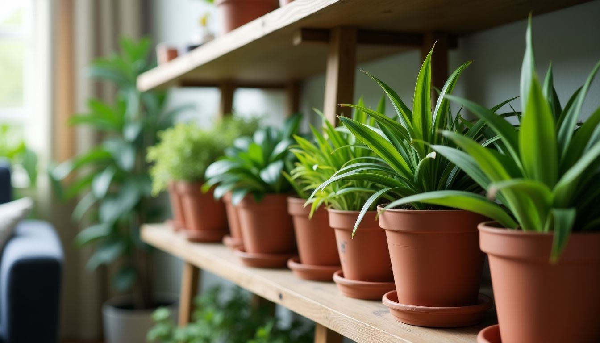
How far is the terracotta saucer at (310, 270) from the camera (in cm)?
110.4
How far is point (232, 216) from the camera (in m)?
1.45
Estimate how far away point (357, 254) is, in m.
0.93
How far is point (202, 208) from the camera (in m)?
1.64
